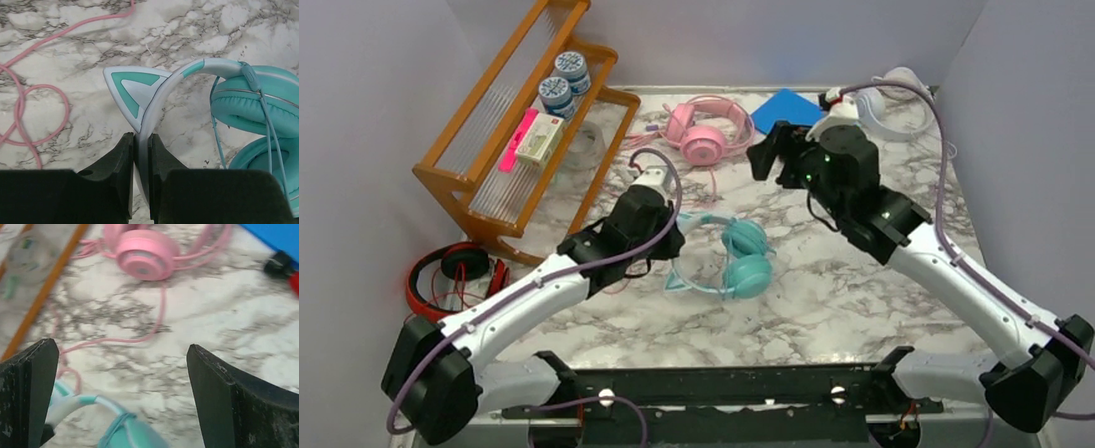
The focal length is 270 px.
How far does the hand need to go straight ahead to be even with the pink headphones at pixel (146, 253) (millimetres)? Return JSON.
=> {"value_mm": 259}
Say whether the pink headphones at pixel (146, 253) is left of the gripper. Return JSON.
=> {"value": false}
